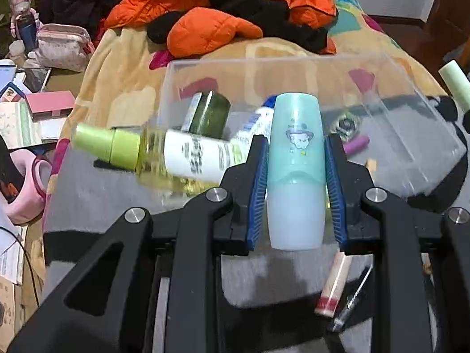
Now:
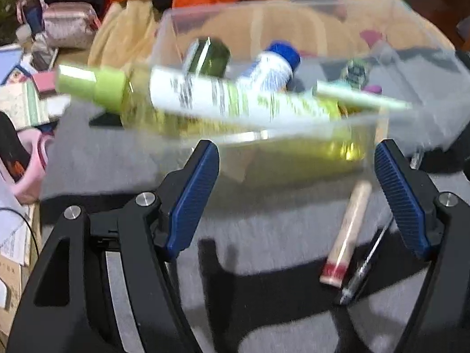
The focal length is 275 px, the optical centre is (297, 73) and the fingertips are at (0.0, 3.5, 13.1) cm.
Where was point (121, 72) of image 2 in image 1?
[136, 133]
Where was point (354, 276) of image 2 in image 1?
[344, 308]
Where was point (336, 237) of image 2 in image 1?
[328, 275]
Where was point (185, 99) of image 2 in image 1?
[195, 164]
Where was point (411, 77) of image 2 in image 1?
[398, 127]
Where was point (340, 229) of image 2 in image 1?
[332, 269]
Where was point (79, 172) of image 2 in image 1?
[85, 210]
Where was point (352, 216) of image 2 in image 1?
[342, 257]
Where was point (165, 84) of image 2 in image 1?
[177, 149]
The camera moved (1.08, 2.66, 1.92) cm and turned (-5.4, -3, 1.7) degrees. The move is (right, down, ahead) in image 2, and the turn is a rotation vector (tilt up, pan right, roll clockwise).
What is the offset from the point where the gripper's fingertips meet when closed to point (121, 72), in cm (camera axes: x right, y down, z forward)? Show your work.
Same point in image 1: (136, 133)
Lens distortion: too large to triangulate
Depth ~ 12.9 cm
Right of the camera ~ -9.8 cm
Down from the camera ~ -0.1 cm
Offset = (right, down, depth) - fingertips = (-9.8, -0.1, 12.9) - (0.0, 3.5, 13.1) = (-9.8, -3.6, -0.2) cm
Between the fingers? no
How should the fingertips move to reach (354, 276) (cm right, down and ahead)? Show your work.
Same point in image 1: (344, 308)
Lens distortion: too large to triangulate
Depth ~ 14.5 cm
Right of the camera ~ 3.8 cm
Down from the camera ~ 13.6 cm
Offset = (right, down, depth) - fingertips = (3.8, 13.6, 14.5) - (0.0, 3.5, 13.1) = (3.8, 10.1, 1.4) cm
Between the fingers? no
